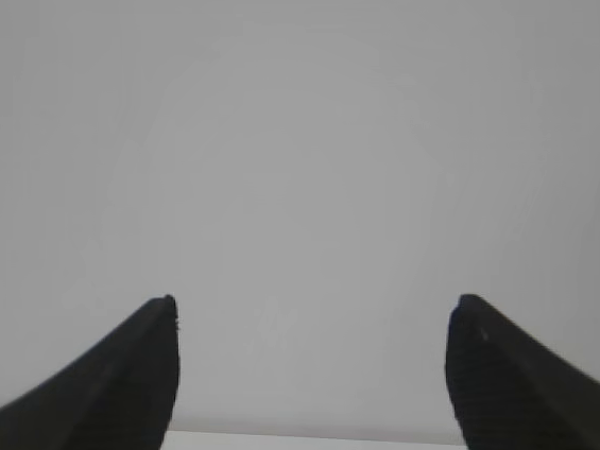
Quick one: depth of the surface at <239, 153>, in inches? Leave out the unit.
17.7
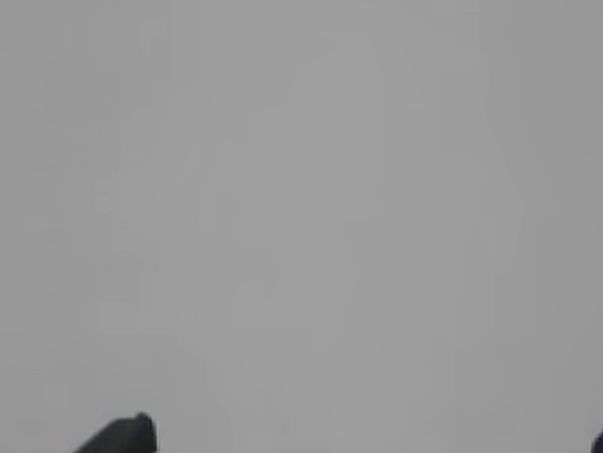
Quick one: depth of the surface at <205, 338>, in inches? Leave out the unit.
19.2
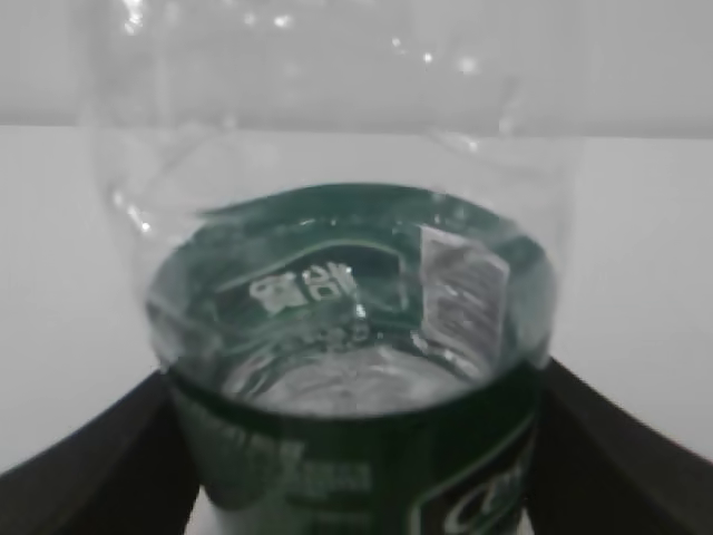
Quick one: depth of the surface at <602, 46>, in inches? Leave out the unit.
11.4
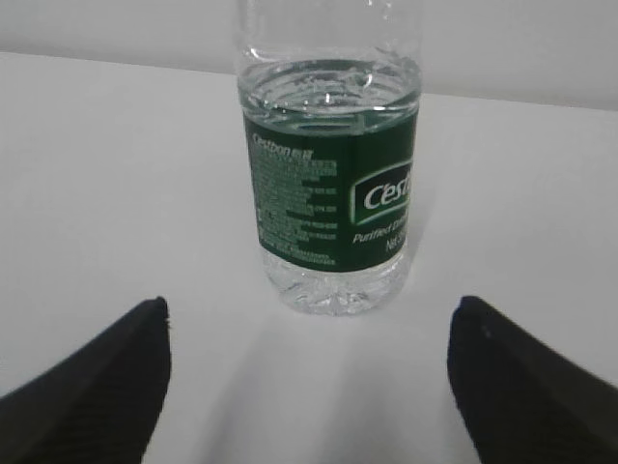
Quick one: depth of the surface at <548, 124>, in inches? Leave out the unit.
12.7
